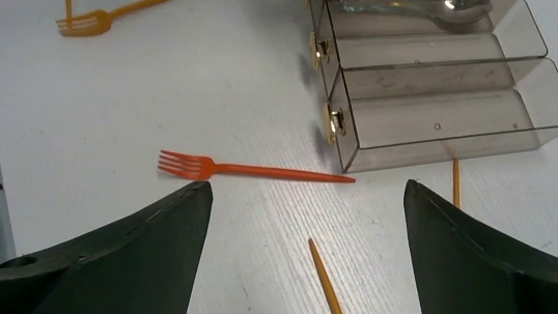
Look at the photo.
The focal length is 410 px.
The depth of the orange fork seen at [195, 167] is 37cm.
To line up with the orange fork seen at [195, 167], the gripper must shift left.
